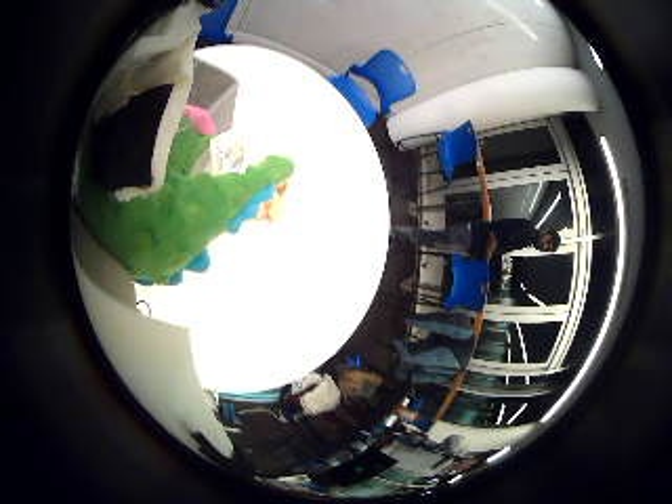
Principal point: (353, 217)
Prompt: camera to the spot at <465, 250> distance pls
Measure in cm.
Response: 117.0 centimetres.

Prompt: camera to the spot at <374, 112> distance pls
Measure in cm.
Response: 117.2 centimetres.

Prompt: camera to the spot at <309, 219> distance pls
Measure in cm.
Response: 42.5 centimetres.

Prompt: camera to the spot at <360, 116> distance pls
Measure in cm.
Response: 105.2 centimetres.

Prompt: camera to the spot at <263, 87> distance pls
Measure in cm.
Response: 33.4 centimetres.

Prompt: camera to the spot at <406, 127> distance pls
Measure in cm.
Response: 180.1 centimetres.

